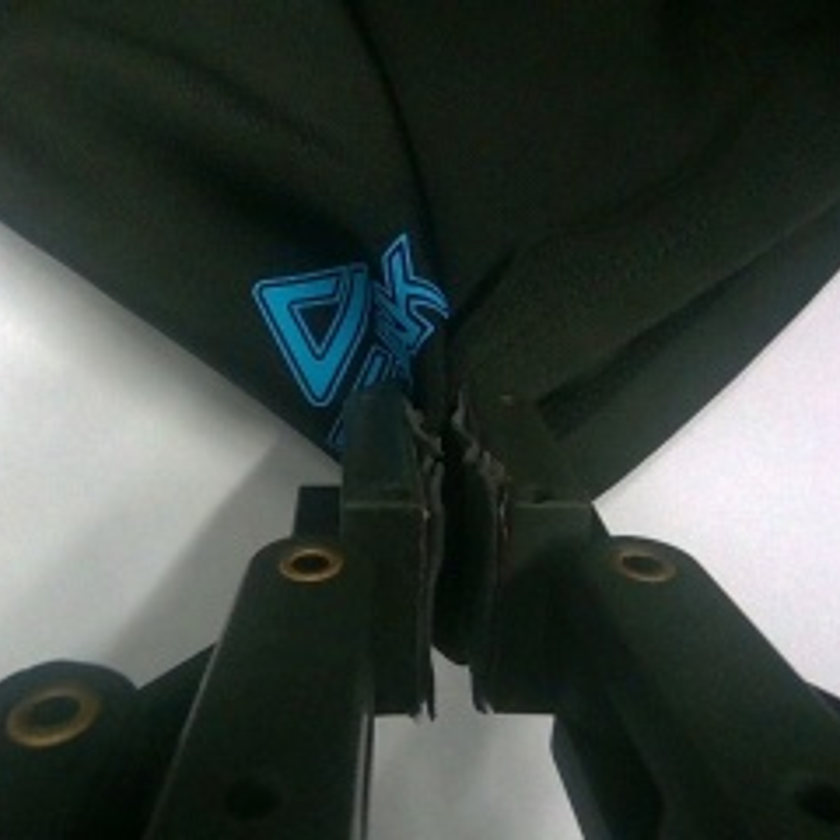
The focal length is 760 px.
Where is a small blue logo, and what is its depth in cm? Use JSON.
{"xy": [341, 316], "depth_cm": 11.0}
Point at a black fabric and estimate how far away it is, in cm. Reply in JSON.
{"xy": [635, 162], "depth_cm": 13.8}
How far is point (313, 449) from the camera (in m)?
0.104
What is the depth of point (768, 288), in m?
0.128
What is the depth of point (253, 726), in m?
0.054
